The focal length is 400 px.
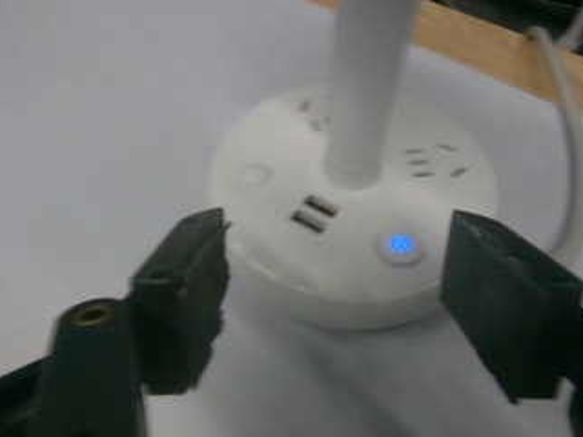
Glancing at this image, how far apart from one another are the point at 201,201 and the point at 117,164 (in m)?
0.052

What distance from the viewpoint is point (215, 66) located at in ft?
0.821

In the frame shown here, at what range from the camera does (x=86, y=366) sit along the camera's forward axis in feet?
0.186

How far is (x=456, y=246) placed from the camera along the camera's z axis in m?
0.091

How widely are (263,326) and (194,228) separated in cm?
7.7

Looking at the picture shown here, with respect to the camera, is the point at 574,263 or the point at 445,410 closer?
the point at 445,410

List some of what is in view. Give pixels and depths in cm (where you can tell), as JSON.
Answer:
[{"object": "white stem", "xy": [367, 82], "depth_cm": 11.8}, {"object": "cord", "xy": [580, 155]}, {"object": "lit blue button", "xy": [399, 244], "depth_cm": 13.9}]

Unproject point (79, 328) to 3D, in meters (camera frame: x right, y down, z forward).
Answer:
(-0.035, 0.018, 0.065)

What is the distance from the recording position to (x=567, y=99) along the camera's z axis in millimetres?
220

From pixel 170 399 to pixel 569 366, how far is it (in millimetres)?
122

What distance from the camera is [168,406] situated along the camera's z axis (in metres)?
0.138

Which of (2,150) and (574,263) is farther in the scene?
(2,150)

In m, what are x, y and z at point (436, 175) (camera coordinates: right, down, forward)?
(0.058, -0.017, 0.157)

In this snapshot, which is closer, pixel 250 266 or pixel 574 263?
pixel 250 266

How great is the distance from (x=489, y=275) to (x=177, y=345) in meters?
0.062

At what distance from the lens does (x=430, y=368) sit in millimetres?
143

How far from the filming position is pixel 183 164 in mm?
203

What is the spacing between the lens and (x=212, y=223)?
3.60 inches
